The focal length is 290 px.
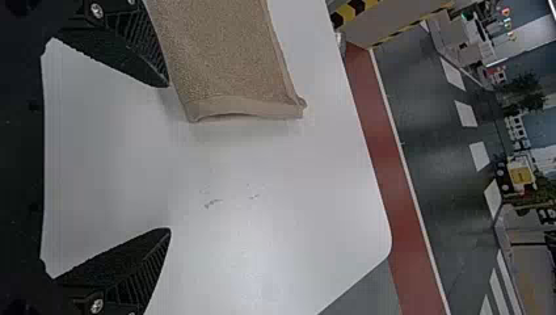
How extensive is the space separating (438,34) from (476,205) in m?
3.382

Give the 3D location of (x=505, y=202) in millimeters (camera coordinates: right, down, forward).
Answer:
(5288, 1101, 6680)

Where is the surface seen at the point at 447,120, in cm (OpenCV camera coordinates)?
(282.2, -61.7, 482.4)

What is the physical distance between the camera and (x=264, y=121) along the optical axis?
32.8cm

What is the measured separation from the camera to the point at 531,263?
6.472 metres

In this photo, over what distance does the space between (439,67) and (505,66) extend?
24.527ft

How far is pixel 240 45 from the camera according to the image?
0.317 meters

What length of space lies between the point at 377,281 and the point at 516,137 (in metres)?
13.280

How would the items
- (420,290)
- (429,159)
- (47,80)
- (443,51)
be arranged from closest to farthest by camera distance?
1. (47,80)
2. (420,290)
3. (429,159)
4. (443,51)

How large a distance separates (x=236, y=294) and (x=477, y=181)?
20.690 feet

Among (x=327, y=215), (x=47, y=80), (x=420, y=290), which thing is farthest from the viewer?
(x=420, y=290)

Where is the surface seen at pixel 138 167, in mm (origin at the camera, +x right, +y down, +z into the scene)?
(-111, 8, 218)

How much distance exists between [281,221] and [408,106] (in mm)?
3527

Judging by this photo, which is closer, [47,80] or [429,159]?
[47,80]

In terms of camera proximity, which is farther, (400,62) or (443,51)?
(443,51)

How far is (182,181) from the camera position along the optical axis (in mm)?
239

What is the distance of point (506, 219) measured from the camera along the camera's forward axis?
6.140 m

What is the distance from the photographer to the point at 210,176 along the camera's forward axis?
0.259 meters

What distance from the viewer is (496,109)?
35.261ft

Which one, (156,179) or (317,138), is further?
(317,138)

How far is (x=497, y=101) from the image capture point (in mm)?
11737

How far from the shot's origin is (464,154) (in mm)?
5088

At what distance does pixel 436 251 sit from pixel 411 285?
0.803 metres
